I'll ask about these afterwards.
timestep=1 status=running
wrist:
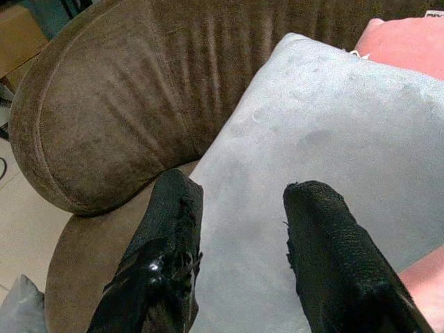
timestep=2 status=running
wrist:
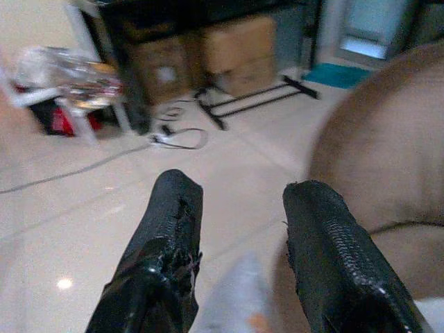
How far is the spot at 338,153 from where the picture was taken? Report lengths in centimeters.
about 47.4 cm
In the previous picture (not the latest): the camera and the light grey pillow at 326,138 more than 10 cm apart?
yes
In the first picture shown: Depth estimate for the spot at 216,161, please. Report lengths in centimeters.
about 26.6 cm
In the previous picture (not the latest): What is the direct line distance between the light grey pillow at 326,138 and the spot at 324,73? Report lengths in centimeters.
about 6.7 cm
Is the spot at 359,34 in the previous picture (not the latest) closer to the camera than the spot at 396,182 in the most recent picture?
yes
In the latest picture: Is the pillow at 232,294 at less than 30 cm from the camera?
no
